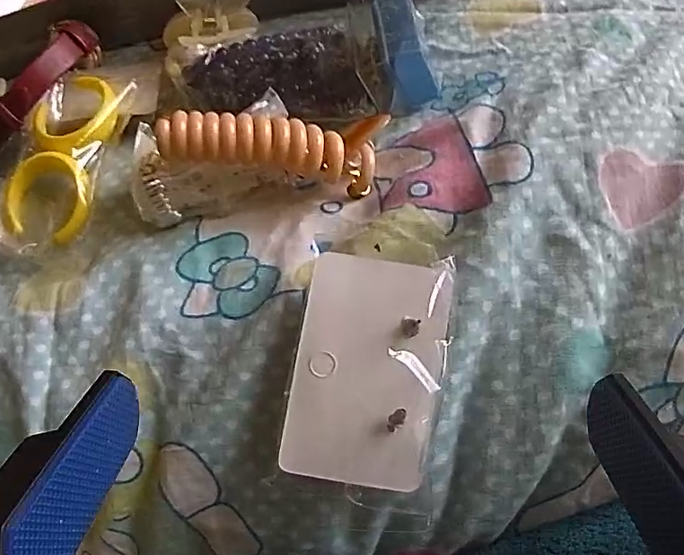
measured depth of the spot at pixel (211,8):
21.0 cm
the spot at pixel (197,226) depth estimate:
19.0 cm
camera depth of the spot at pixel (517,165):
16.7 cm
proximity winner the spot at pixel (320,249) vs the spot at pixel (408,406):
the spot at pixel (408,406)
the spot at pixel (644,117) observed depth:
16.9 cm
